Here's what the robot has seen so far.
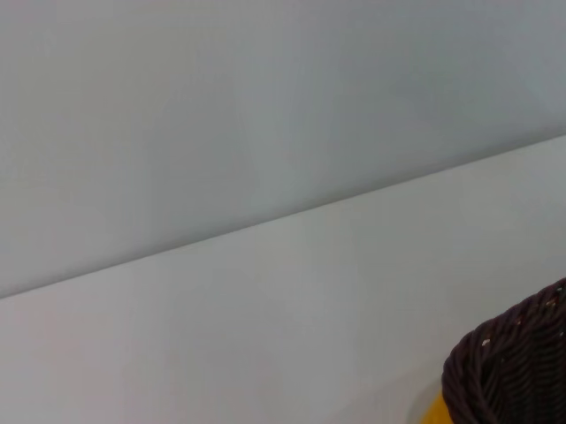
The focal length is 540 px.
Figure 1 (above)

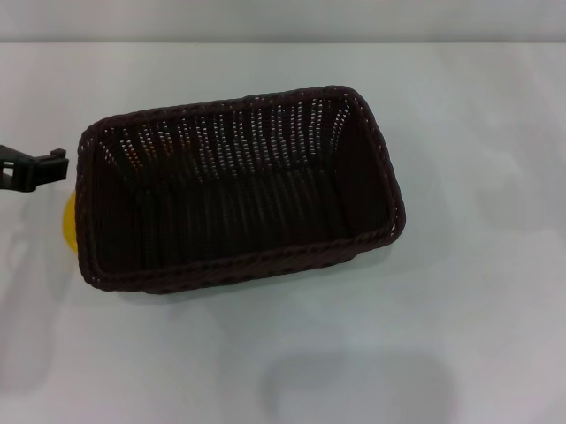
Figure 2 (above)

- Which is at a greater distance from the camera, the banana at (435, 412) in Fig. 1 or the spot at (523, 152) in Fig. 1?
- The spot at (523, 152) in Fig. 1 is deeper.
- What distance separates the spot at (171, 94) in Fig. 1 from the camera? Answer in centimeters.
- I'd say 42.9 centimeters.
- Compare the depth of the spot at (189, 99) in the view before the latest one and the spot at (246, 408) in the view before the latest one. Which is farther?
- That would be the spot at (189, 99) in the view before the latest one.
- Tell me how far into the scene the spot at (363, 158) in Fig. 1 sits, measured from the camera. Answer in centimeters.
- It's about 52.2 centimeters away.
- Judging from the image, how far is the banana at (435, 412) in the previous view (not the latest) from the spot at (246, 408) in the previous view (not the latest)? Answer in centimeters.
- 12.9 centimeters
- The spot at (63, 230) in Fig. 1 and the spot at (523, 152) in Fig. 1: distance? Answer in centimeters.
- Estimated: 43.6 centimeters.
